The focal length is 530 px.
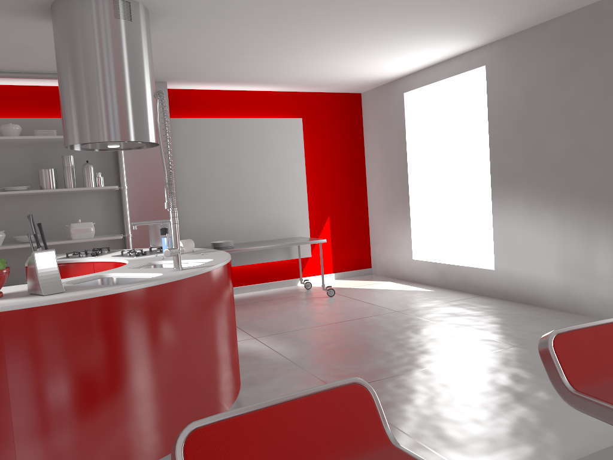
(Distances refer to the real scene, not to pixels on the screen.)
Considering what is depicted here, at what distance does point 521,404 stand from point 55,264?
2.45 meters

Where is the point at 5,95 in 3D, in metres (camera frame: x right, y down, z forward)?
(-3.22, -1.44, 5.68)

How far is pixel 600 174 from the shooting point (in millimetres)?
4369

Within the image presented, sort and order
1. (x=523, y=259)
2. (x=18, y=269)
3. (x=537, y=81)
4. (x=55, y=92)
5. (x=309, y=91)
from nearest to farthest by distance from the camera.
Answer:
(x=537, y=81)
(x=523, y=259)
(x=18, y=269)
(x=55, y=92)
(x=309, y=91)

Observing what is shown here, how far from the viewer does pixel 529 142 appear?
4.99 meters

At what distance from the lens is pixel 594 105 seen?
4365mm

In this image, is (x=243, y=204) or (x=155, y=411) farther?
(x=243, y=204)

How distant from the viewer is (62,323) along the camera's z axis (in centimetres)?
206

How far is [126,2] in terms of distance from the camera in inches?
140

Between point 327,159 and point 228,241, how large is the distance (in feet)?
6.85

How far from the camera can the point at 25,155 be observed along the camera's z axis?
18.1ft

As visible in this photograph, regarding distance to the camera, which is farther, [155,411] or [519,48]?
[519,48]

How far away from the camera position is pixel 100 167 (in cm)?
582

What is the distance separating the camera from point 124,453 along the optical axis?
7.29 feet

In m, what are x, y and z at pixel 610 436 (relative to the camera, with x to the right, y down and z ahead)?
(1.41, 0.96, 2.46)

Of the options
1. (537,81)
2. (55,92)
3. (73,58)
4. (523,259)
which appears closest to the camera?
(73,58)

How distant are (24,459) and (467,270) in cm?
485

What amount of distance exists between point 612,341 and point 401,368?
241 cm

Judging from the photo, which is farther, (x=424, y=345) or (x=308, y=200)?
(x=308, y=200)

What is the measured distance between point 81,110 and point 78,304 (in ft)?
6.05

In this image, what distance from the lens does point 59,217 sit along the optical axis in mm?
5666

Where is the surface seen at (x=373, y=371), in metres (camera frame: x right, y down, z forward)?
(0.45, 0.95, 3.57)

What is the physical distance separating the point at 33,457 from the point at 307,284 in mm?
4916
